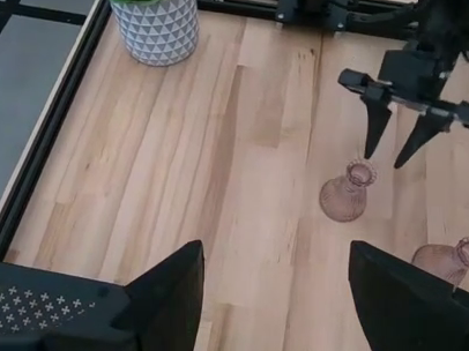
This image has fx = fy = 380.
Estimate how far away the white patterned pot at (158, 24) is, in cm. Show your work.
True size ~ 12.2 cm
Edges: (124, 37), (198, 20)
Size in pixels = sqrt((198 - 124)**2 + (37 - 20)**2) = 76 px
Depth = focal length * true size / size in pixels = 380 * 12.2 / 76 = 61.0 cm
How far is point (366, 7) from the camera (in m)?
0.687
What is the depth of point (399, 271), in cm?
8.3
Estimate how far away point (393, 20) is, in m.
0.649
